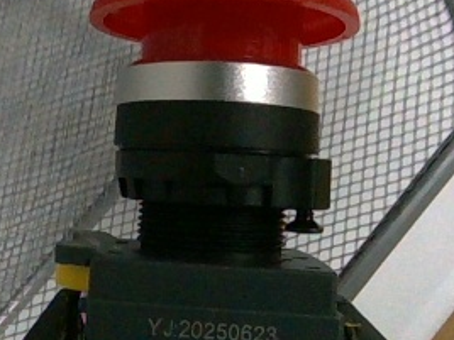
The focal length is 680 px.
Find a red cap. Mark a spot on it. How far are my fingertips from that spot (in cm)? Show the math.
Where the fingertips would meet: pixel (189, 293), depth ≈ 10.2 cm
Red cap: pixel (204, 12), depth ≈ 8.5 cm
Forward = object depth - fingertip depth = 8.5 - 10.2 = -1.7 cm
Right of the fingertips ≈ 0.0 cm
Down from the fingertips ≈ -3.9 cm
Total distance = sqrt(forward^2 + right^2 + down^2) = sqrt((-1.7)^2 + 0.0^2 + (-3.9)^2) = 4.3 cm
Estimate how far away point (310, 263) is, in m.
0.086
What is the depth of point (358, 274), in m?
0.150
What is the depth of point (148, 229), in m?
0.088
